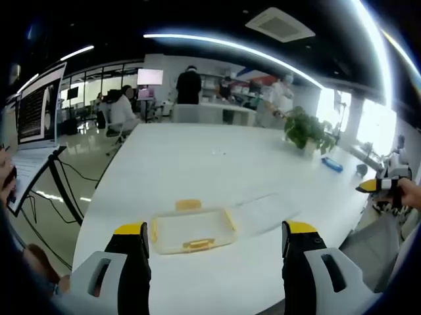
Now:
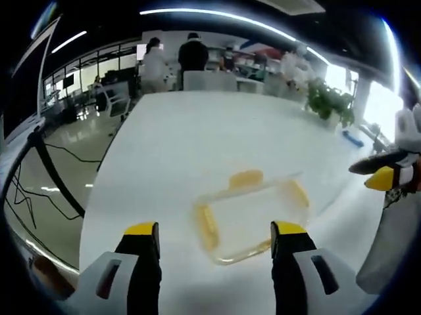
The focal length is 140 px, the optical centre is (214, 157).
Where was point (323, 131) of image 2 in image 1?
[297, 161]
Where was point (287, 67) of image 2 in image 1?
[275, 96]
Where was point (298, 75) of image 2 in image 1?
[283, 105]
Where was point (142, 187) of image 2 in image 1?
[123, 202]
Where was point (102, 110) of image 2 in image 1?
[102, 128]
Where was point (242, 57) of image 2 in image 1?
[238, 85]
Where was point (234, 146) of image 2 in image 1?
[195, 178]
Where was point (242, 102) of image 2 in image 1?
[222, 135]
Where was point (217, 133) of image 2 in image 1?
[186, 167]
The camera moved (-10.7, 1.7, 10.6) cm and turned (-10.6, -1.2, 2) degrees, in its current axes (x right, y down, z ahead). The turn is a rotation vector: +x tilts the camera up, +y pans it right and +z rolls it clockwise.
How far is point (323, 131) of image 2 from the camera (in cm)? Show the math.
Same point in image 1: (297, 161)
Lens distortion: too large to triangulate
Depth: about 58.1 cm
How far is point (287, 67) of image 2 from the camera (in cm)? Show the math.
Same point in image 1: (275, 96)
Lens distortion: too large to triangulate
Depth: about 112.6 cm
